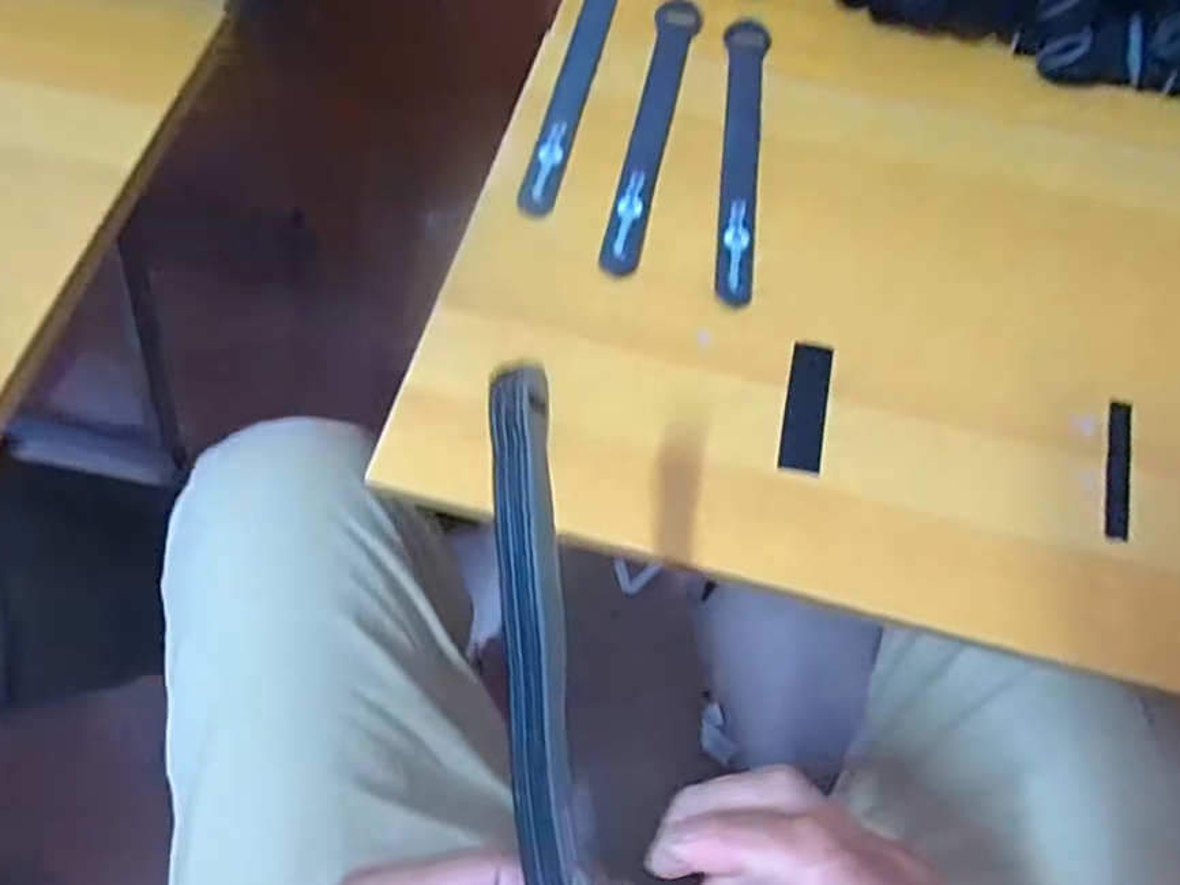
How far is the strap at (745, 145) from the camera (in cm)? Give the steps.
Opposite edges: (747, 19), (734, 308)
Real size ≈ 15.6 cm
Apparent size = √((747 - 734)² + (308 - 19)²) = 289 px
Focal length ≈ 810 px
Distance = focal length · real size / apparent size = 810 · 15.6 / 289 = 43.7 cm
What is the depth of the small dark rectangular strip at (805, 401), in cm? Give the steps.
Opposite edges: (814, 343), (799, 472)
Real size ≈ 6.2 cm
Apparent size = √((814 - 799)² + (472 - 343)²) = 130 px
Distance = focal length · real size / apparent size = 810 · 6.2 / 130 = 38.6 cm
